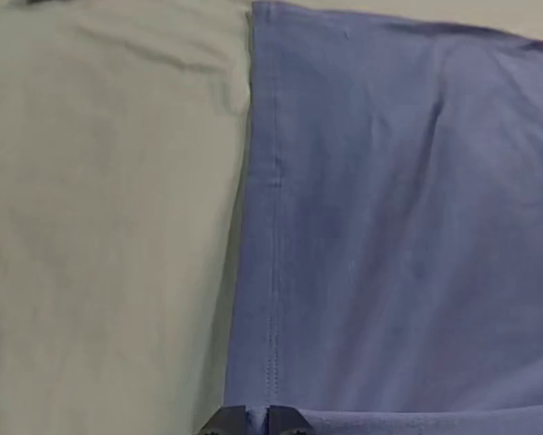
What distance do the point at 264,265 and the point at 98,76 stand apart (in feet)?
0.850

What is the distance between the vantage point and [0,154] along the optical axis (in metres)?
0.262

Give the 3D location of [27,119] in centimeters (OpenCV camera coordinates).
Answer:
(-20.8, -8.7, 29.0)

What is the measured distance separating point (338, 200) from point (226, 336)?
9.8cm

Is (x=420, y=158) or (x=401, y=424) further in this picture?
(x=420, y=158)

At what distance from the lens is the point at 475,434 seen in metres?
0.132

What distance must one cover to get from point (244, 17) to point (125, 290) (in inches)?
13.62

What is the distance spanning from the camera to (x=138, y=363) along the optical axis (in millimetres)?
169

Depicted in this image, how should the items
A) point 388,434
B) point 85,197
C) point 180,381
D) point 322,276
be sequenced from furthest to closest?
point 85,197 > point 322,276 > point 180,381 > point 388,434

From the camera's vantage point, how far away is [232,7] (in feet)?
1.412

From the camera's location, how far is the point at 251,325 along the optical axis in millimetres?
170

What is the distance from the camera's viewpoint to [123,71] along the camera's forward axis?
1.086 ft

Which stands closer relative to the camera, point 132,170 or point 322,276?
point 322,276

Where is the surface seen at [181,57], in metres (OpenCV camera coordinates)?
(-0.083, -0.151, 0.345)

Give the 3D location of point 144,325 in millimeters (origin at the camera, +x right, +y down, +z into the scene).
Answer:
(-62, 53, 182)

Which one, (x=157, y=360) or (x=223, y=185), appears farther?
(x=223, y=185)

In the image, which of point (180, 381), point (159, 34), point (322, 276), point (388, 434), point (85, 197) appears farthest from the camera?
point (159, 34)

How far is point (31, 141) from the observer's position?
271 millimetres

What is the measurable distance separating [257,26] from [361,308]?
324 mm

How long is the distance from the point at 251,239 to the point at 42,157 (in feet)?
0.578

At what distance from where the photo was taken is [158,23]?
40.1 cm

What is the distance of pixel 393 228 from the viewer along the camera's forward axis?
0.208 meters

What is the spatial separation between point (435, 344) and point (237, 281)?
0.325 ft
